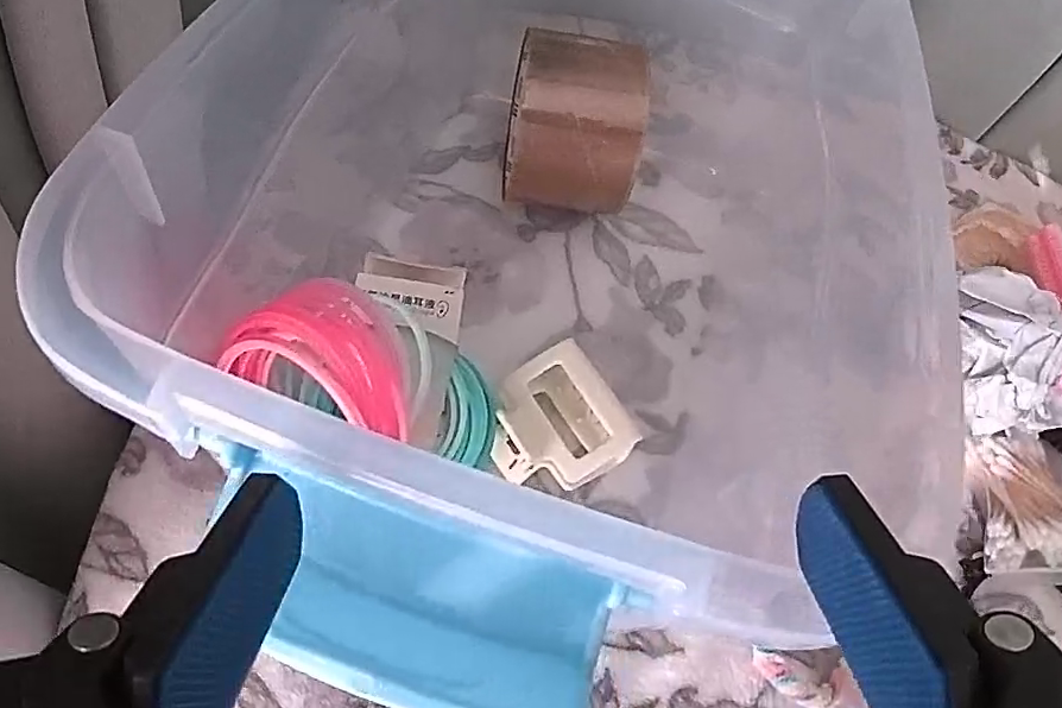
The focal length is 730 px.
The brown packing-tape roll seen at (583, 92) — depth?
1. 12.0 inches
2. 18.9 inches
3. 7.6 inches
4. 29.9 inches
1.
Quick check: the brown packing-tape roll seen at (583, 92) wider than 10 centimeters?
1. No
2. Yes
1.
